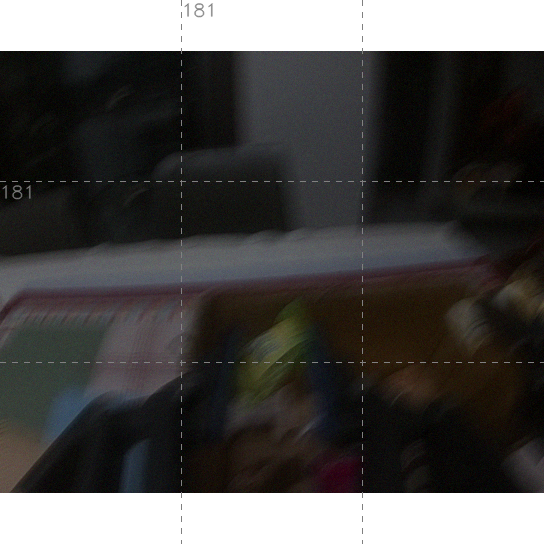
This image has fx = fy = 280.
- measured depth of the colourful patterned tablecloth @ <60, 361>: 11.9 inches.
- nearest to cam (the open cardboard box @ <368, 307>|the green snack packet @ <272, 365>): The green snack packet.
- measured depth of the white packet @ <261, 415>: 9.0 inches.
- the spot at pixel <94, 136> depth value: 42.9 inches.
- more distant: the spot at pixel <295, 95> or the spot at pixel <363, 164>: The spot at pixel <363, 164>.
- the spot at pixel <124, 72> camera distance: 36.5 inches.
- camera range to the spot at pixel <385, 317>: 8.5 inches.
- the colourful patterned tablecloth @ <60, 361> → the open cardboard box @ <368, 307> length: 15.5 inches.
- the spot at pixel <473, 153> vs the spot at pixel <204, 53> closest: The spot at pixel <204, 53>.
